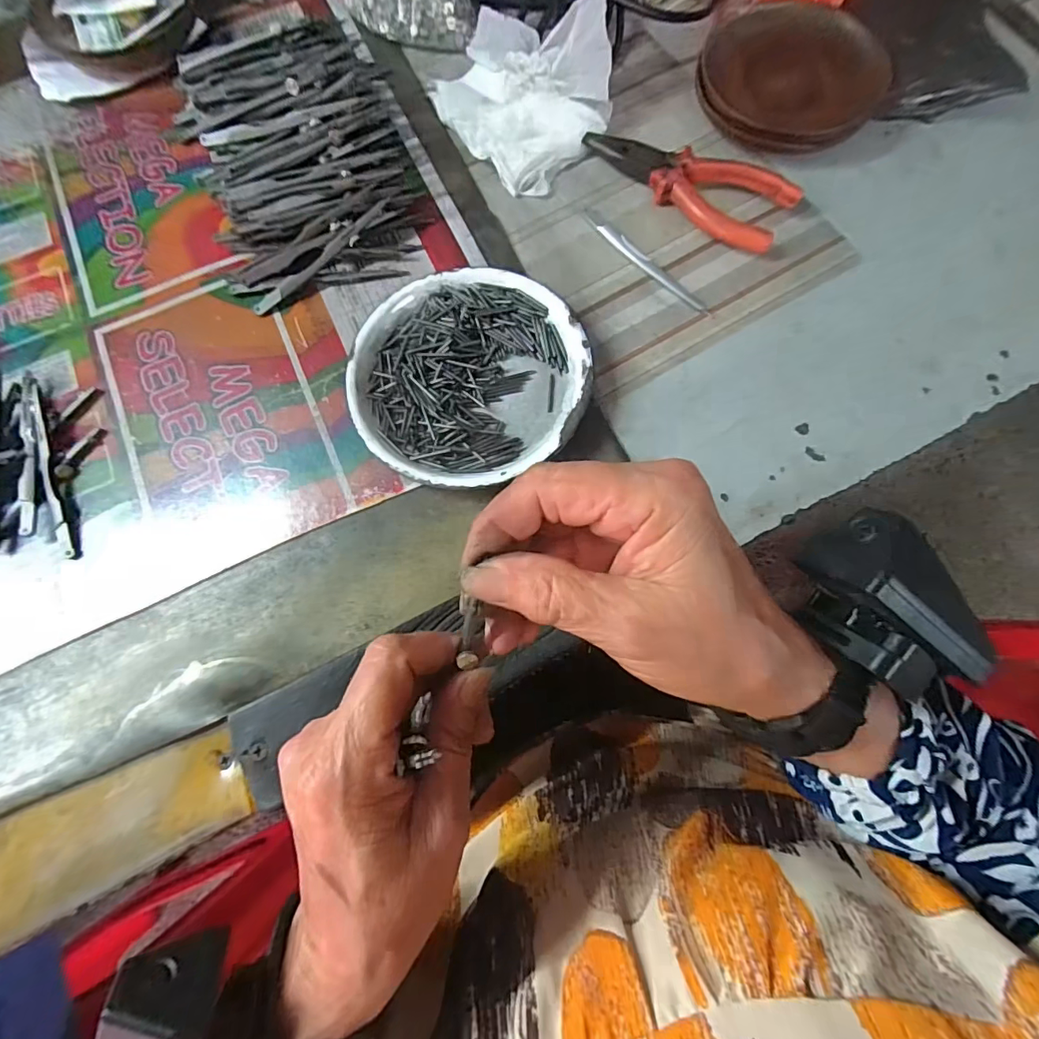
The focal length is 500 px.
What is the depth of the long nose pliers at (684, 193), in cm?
31.4
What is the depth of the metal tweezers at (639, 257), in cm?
30.7
